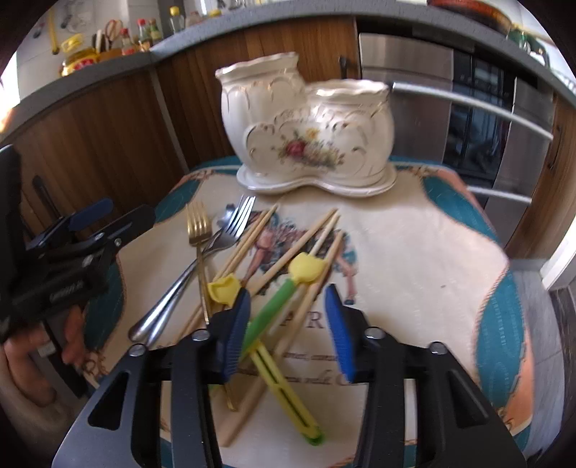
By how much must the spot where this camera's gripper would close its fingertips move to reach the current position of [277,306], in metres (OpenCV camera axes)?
(-0.008, 0.010, 0.017)

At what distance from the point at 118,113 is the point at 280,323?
1.663ft

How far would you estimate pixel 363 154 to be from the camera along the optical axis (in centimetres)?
17.7

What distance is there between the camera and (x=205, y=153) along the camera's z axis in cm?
53.0

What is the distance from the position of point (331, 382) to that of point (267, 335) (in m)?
0.054

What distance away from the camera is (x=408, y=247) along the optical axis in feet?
0.566

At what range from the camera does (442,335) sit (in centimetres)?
11.2

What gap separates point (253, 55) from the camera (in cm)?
33.3

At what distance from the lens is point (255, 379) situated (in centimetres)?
11.8

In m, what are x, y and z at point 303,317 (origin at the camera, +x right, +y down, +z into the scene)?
(0.010, 0.055, 0.146)

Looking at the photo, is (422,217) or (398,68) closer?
(422,217)

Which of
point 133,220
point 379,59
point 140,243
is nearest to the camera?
point 133,220

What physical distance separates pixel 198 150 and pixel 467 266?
60.5 cm

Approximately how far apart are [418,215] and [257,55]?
41.9 cm

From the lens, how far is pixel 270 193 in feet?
0.839

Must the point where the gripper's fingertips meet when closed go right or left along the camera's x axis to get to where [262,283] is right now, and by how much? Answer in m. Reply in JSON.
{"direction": "left", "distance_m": 0.021}

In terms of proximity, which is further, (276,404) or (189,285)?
(189,285)

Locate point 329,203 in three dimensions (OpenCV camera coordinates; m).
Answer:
(0.043, -0.036, 0.231)

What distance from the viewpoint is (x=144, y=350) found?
0.206ft

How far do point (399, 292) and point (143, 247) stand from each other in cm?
26.5

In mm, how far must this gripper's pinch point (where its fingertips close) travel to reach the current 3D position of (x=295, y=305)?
28

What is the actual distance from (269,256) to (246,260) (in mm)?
21

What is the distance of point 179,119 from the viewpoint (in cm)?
46.4

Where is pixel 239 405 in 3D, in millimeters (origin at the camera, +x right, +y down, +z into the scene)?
(-29, 101, 104)

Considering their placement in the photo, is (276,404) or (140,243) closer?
(276,404)

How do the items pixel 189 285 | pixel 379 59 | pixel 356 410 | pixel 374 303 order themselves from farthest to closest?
pixel 379 59 > pixel 189 285 > pixel 374 303 > pixel 356 410

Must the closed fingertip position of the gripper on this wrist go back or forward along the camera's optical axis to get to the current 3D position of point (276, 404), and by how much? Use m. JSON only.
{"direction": "back", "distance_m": 0.025}
